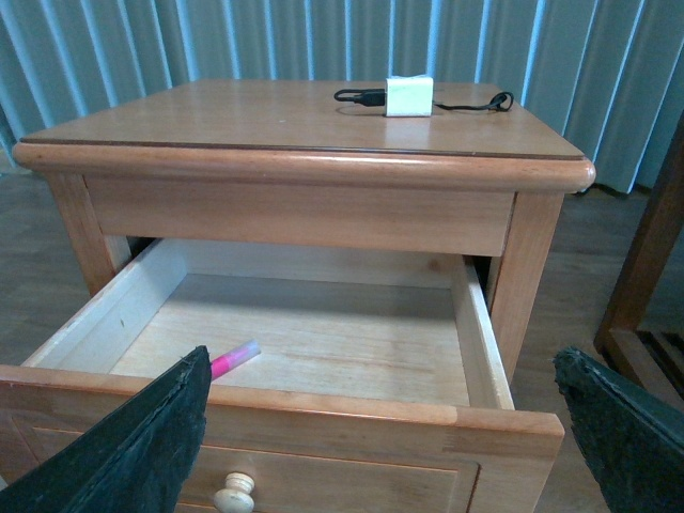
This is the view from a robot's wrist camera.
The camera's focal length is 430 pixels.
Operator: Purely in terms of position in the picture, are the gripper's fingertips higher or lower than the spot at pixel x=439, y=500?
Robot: higher
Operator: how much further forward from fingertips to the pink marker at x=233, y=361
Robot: 23.0 cm
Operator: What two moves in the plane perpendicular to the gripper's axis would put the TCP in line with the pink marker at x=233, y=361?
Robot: 11.3 cm left; 21.8 cm down
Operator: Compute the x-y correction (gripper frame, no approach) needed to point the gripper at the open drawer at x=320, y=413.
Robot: 2.1 cm left; 12.2 cm down
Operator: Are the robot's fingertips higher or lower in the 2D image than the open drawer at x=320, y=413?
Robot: higher
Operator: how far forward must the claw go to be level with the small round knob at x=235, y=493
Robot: 8.0 cm
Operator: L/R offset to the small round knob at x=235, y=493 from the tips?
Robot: 7.5 cm left
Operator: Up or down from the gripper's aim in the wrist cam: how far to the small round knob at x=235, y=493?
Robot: 18.8 cm down
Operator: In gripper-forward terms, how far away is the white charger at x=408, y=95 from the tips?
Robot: 38.9 cm
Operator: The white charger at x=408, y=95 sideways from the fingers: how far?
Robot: 5.9 cm right
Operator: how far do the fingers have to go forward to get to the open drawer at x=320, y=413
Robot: 8.7 cm
